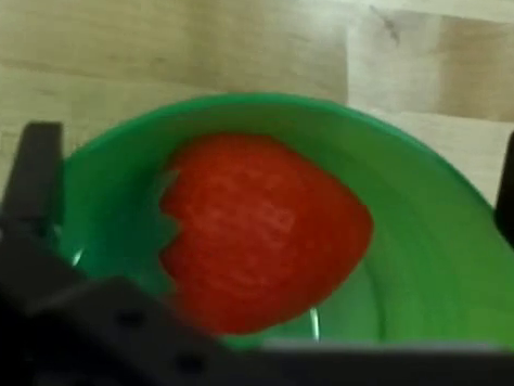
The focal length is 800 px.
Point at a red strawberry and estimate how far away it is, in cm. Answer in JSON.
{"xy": [268, 246], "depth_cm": 18.0}
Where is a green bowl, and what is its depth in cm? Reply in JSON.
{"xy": [441, 287], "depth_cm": 19.2}
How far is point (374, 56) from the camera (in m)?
0.206
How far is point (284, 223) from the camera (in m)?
0.180
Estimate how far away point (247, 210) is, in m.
0.180
